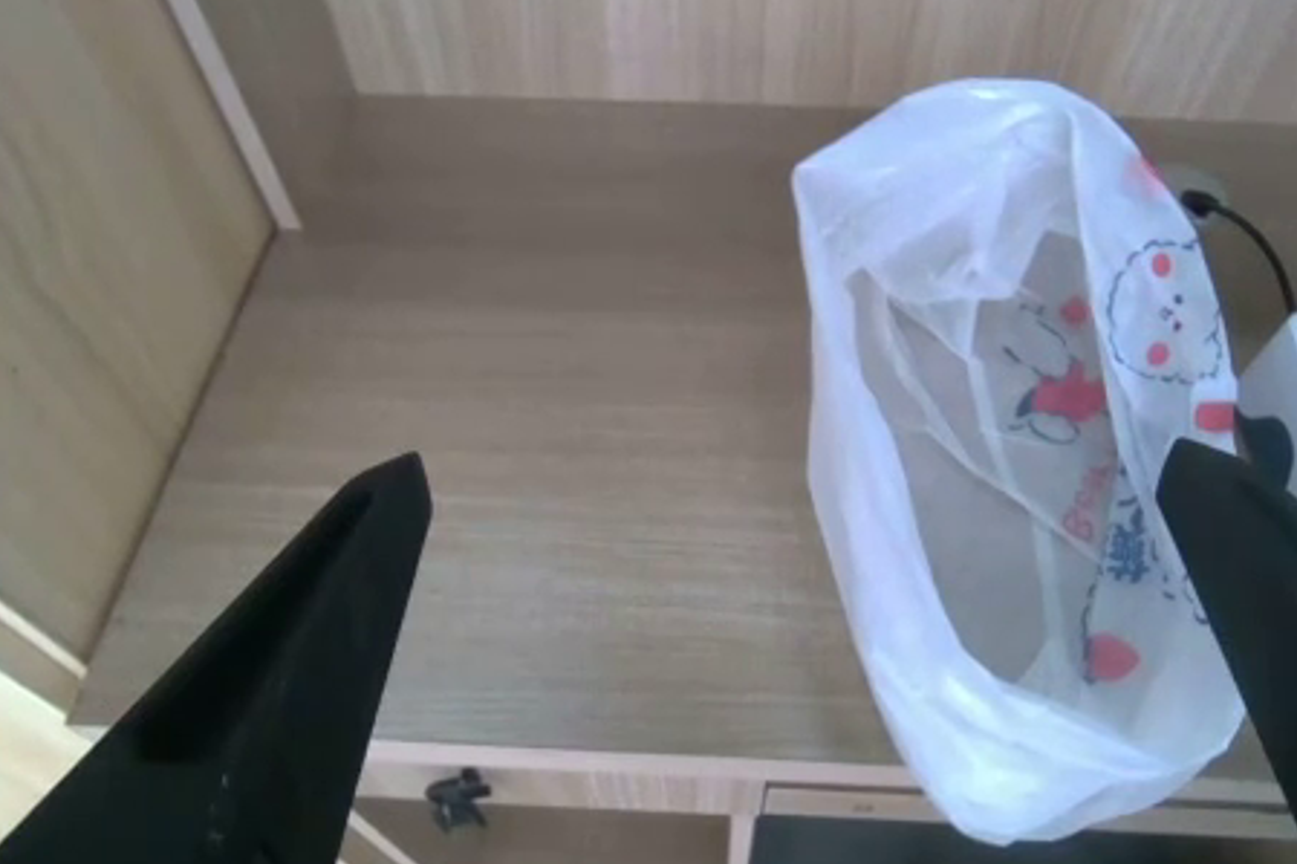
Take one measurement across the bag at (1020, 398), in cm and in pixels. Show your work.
Actual size ≈ 33.6 cm
Endpoints: (1004, 82), (1043, 836)
Apparent size = √((1043 − 1004)² + (836 − 82)²) = 755 px
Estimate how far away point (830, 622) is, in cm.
43.5
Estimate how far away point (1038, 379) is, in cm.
50.7
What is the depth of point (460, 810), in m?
0.460
